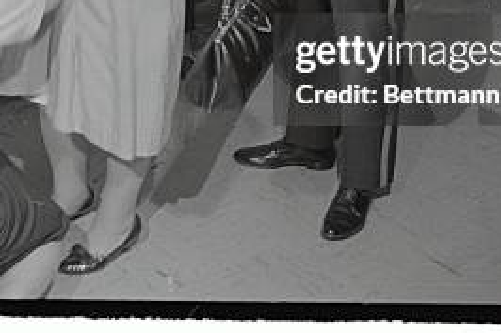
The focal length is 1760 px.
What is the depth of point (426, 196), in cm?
461.7
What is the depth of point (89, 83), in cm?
455.2
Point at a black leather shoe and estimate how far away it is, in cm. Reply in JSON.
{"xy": [285, 157], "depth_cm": 460.2}
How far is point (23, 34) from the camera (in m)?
4.51
